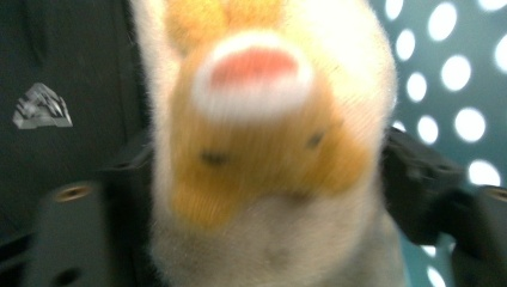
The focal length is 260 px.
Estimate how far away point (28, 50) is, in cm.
8.5
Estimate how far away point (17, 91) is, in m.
0.08
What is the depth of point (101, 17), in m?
0.09
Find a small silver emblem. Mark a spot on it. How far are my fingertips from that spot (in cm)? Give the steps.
Where the fingertips would meet: at (277, 158), depth ≈ 11.2 cm
Small silver emblem: at (42, 107), depth ≈ 8.4 cm
Forward = object depth - fingertip depth = 8.4 - 11.2 = -2.8 cm
Right of the fingertips ≈ -7.9 cm
Down from the fingertips ≈ -1.8 cm
Straight-line distance = √(forward² + right² + down²) = √((-2.8)² + (-7.9)² + (-1.8)²) = 8.6 cm
